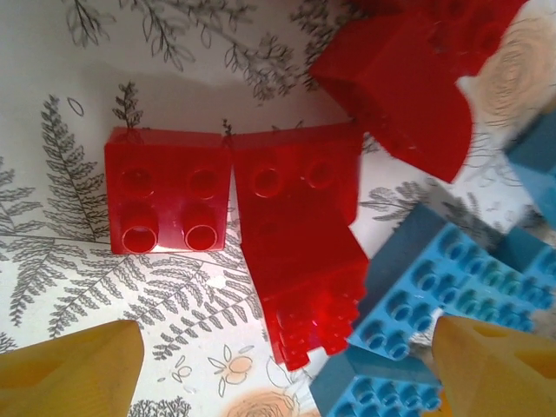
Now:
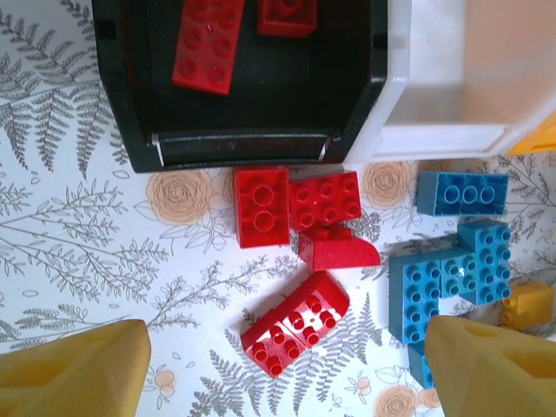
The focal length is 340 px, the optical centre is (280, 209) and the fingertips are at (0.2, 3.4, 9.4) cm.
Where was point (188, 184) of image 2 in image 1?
out of view
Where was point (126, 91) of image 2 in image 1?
out of view
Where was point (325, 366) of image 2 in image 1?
[204, 306]
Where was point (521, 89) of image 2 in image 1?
out of view
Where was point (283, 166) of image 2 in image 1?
out of view
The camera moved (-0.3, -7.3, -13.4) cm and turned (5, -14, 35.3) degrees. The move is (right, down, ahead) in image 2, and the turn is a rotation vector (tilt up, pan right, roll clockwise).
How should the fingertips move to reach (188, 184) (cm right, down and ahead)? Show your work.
Match in image 1: out of view, so can't triangulate
Depth by eye ~ 21.6 cm
Right of the camera = (x - centre x) * depth / focal length = (188 - 280) * 21.6 / 340 = -5.8 cm
Down from the camera = (y - centre y) * depth / focal length = (184 - 209) * 21.6 / 340 = -1.6 cm
From the fingertips = (right, down, depth) - fingertips = (-5.8, -1.6, 21.6) - (0.2, 3.4, 9.4) = (-6.0, -5.0, 12.2) cm
Between the fingers? no
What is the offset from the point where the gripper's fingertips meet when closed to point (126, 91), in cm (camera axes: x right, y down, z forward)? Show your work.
Match in image 1: out of view, so can't triangulate
Depth by eye ~ 13.7 cm
Right of the camera = (x - centre x) * depth / focal length = (126 - 280) * 13.7 / 340 = -6.2 cm
Down from the camera = (y - centre y) * depth / focal length = (91 - 209) * 13.7 / 340 = -4.8 cm
From the fingertips = (right, down, depth) - fingertips = (-6.2, -4.8, 13.7) - (0.2, 3.4, 9.4) = (-6.4, -8.2, 4.3) cm
Between the fingers? no
